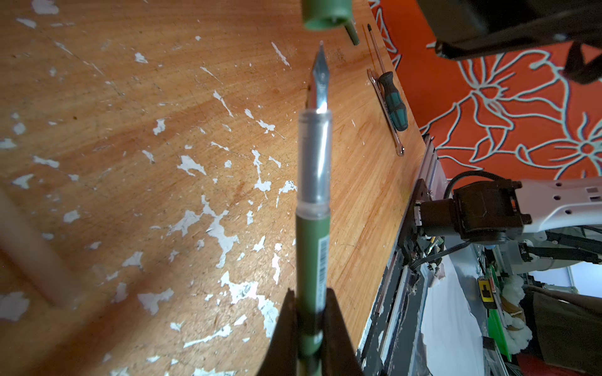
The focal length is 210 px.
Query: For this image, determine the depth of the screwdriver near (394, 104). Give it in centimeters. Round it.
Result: roughly 40 centimeters
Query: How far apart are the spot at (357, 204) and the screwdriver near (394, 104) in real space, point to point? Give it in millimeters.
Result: roughly 227 millimeters
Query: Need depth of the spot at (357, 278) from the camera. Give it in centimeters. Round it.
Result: roughly 26 centimeters
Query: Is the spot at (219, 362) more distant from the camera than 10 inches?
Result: no
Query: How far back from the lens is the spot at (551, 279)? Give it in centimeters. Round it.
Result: roughly 104 centimeters
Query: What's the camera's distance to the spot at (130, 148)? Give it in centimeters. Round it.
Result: roughly 13 centimeters
